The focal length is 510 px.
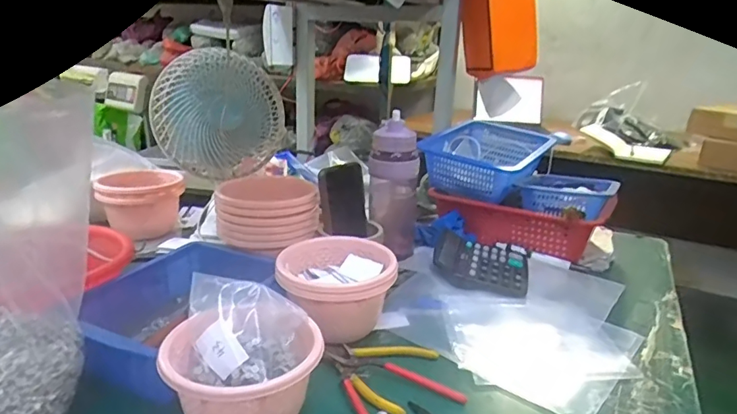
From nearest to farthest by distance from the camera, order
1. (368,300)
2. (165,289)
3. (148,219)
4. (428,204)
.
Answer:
(368,300) → (165,289) → (148,219) → (428,204)

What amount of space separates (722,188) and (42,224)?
205.7 centimetres

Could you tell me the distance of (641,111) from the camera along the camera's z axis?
2.495 m

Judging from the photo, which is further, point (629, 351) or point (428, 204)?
point (428, 204)

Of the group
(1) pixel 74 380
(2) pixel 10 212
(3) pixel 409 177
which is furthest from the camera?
(3) pixel 409 177

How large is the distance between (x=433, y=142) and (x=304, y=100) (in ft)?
1.081

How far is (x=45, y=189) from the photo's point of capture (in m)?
0.453

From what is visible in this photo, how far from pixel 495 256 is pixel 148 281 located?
20.62 inches

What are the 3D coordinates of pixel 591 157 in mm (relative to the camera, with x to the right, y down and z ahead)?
(813, -181, 1873)

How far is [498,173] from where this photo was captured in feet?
2.837

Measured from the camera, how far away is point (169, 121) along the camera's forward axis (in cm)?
86.4

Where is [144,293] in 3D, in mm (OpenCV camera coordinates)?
(-294, 113, 675)

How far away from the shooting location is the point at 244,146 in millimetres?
914

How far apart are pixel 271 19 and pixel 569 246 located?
774 millimetres

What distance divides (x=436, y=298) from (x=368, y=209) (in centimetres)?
19.9

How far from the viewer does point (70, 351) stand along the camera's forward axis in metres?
0.494

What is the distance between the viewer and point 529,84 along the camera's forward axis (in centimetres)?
261.6

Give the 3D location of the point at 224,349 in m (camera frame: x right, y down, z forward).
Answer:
(-0.143, 0.141, 0.509)

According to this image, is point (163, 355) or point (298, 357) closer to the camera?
point (163, 355)

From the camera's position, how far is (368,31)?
7.630 ft

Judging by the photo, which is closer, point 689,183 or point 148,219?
point 148,219

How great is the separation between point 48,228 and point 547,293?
65.4 centimetres

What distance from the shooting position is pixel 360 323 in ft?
2.093
